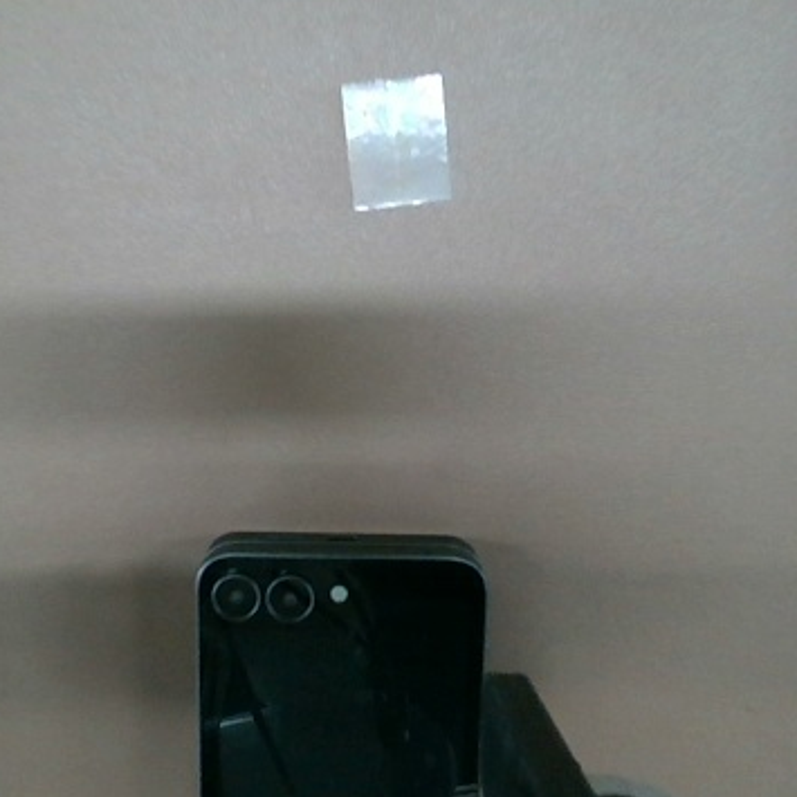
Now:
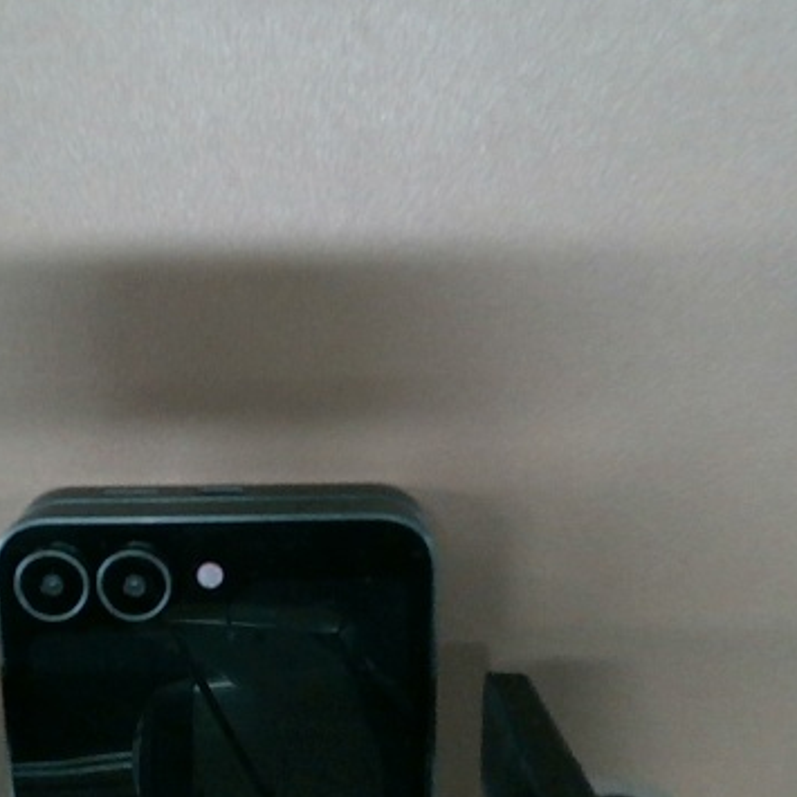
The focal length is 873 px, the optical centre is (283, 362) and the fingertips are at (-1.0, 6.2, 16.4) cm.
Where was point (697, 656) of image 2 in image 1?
[677, 627]
